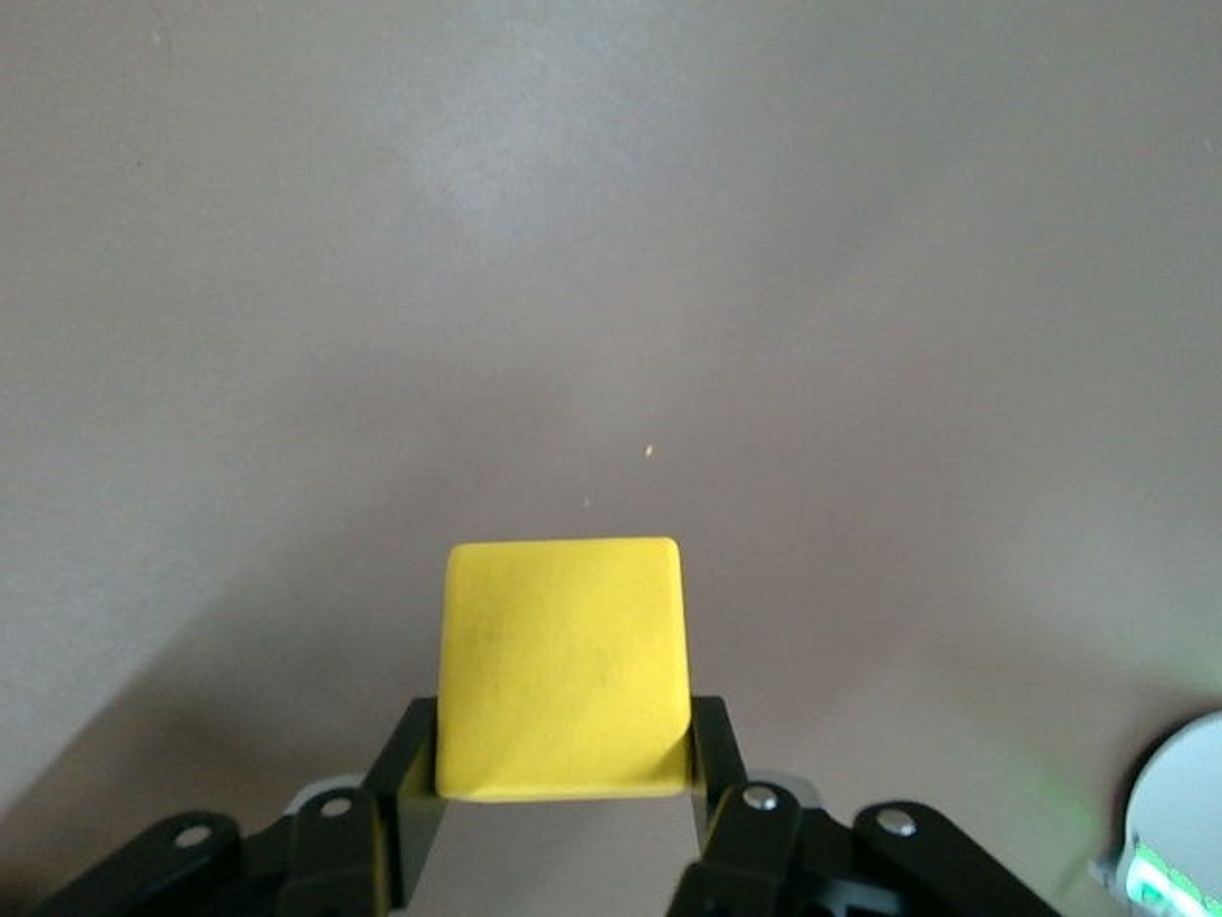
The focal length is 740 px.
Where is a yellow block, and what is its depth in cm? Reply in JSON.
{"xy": [566, 696], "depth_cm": 14.0}
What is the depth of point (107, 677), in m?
0.381
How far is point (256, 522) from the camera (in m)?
0.378
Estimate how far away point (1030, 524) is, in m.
0.480
